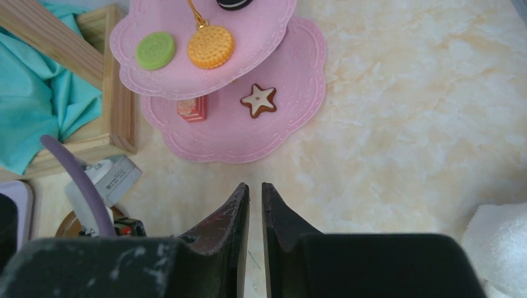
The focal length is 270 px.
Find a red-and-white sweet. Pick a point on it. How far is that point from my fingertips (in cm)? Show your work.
Where the fingertips would meet: at (256, 187), depth ≈ 14.9 cm
Red-and-white sweet: at (191, 107), depth ≈ 34.1 cm
Ahead = object depth - fingertip depth = 34.1 - 14.9 = 19.2 cm
Right of the fingertips ≈ -8.8 cm
Down from the fingertips ≈ -7.6 cm
Total distance = √(ahead² + right² + down²) = √(19.2² + (-8.8)² + (-7.6)²) = 22.4 cm
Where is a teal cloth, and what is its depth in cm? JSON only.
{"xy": [50, 102], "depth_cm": 39.6}
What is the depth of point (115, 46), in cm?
28.9
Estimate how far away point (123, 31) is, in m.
0.296
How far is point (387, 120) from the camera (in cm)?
32.3
